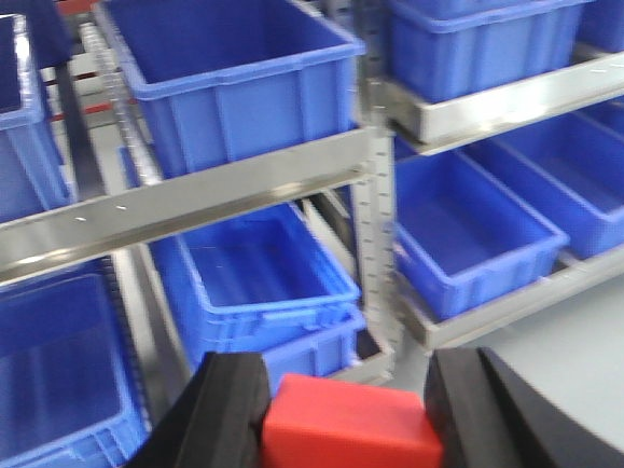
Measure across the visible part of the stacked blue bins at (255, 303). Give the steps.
Physical size ≈ 40.1 cm
Edges: (176, 327), (350, 275)
Size in the image = √((350 − 176)² + (327 − 275)²) = 182 px
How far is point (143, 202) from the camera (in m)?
0.842
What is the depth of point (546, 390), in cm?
132.8
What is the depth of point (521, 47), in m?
1.049
